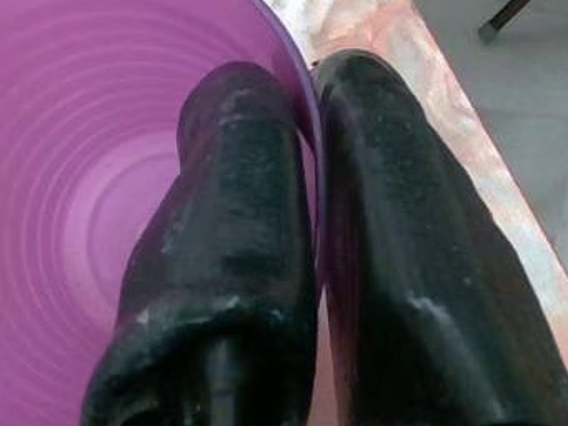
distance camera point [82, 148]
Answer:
Maybe 14.2cm.
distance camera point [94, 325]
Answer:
Maybe 14.3cm.
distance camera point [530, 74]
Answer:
Maybe 96.9cm.
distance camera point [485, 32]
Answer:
Maybe 97.1cm.
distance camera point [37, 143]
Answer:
Maybe 13.4cm.
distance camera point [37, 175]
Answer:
Maybe 13.7cm.
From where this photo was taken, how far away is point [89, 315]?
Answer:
It's 14.3cm away.
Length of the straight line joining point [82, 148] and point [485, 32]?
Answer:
Estimated: 93.1cm.
